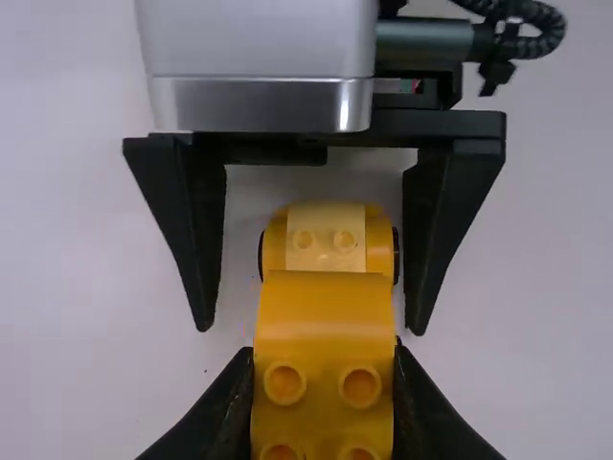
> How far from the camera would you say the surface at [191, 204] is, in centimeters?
About 13.2 cm
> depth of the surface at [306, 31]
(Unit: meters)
About 0.075 m
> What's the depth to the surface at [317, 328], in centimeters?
About 8.5 cm
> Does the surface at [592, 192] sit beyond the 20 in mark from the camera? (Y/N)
N
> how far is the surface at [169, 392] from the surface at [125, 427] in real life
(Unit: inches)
About 1.0 in
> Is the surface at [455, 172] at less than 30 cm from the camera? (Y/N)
Y
